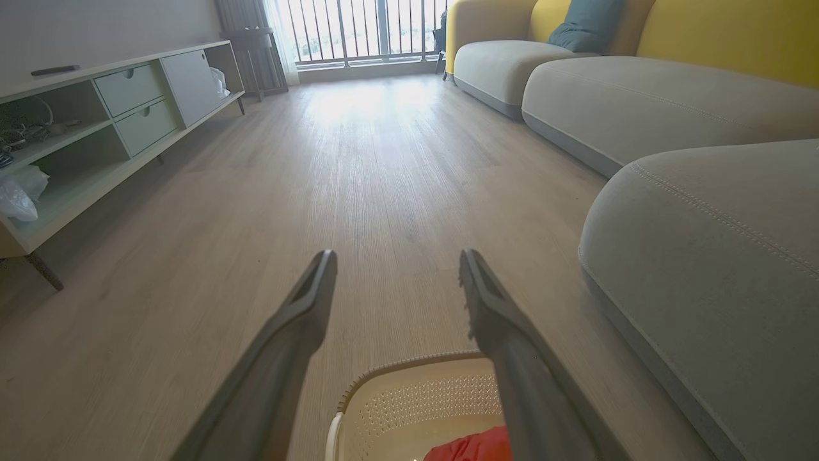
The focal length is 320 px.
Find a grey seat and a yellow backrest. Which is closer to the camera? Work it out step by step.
Grey seat: pixel (700, 237), depth ≈ 39.7 cm
Yellow backrest: pixel (740, 36), depth ≈ 100.3 cm
Comparison: 39.7 < 100.3
Answer: grey seat
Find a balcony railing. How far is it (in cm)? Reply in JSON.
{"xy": [345, 31], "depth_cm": 299.6}
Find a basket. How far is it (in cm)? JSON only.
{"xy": [422, 402], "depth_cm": 47.5}
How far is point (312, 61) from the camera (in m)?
3.07
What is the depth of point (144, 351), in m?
0.65
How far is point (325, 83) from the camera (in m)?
3.02
